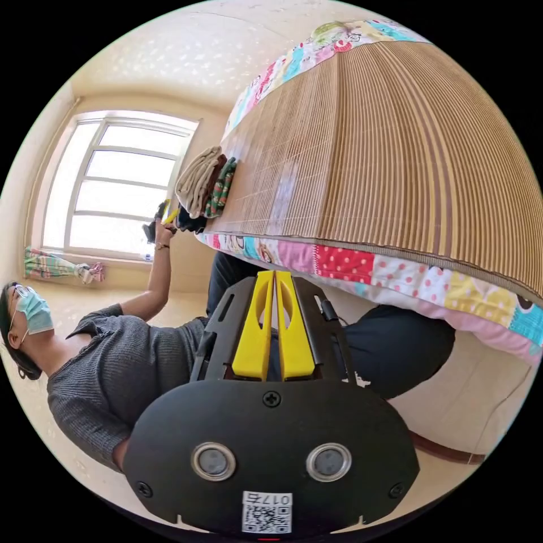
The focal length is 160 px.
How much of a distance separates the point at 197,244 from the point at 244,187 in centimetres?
130.0

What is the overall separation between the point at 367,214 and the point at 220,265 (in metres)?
0.57

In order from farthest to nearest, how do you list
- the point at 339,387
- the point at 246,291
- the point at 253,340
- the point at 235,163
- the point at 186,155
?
the point at 186,155
the point at 235,163
the point at 246,291
the point at 253,340
the point at 339,387

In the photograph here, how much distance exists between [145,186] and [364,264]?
6.609 ft

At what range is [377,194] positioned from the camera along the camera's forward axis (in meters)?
0.17

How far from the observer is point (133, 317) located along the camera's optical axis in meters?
0.32

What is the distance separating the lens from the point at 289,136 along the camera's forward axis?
32.8 cm

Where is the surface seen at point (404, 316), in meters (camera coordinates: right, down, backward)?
(0.181, 0.053, -0.162)

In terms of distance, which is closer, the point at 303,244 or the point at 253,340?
the point at 253,340

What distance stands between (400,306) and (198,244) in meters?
1.77

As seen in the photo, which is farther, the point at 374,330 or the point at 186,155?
the point at 186,155

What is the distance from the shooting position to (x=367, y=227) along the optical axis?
0.587ft

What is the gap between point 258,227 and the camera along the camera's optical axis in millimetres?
397

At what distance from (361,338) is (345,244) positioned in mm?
137

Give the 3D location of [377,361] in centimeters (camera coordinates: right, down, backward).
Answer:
(13.7, 10.6, -15.5)

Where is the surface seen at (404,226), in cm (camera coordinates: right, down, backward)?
(16.1, -6.0, -14.1)

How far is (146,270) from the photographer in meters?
1.37

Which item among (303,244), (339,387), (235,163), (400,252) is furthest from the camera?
(235,163)

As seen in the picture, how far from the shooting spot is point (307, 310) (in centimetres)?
8.4

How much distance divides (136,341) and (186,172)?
2.439 feet

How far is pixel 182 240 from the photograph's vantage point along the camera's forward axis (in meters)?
1.50

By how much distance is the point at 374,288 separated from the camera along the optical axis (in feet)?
0.61
